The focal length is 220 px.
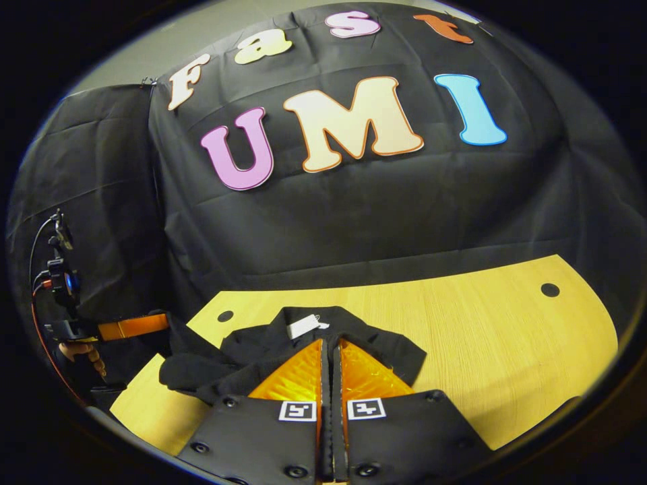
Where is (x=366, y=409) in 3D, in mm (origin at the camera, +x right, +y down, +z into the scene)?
(15, 66, 56)

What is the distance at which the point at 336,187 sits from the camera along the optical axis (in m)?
0.651

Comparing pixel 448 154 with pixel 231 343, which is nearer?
pixel 231 343

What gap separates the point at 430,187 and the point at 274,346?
61.4cm

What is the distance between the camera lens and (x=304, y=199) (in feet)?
2.275

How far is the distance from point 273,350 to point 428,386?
0.297m

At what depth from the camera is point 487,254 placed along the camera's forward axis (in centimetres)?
60.1

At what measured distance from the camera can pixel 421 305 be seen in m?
0.427

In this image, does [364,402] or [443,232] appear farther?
[443,232]

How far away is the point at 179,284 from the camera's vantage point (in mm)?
868

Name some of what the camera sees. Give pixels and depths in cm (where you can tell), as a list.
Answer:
- garment (382, 350)
- tag (306, 326): 45.0 cm
- tabletop (503, 337): 25.8 cm

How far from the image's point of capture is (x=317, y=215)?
27.74 inches

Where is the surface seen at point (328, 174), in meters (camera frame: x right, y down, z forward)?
(0.015, -0.232, 0.641)

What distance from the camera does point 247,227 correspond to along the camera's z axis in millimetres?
784

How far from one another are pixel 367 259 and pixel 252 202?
0.451 m

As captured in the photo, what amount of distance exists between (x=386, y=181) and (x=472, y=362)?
1.809ft

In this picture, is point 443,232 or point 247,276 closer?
point 443,232

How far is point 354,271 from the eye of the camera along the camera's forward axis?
0.754 metres
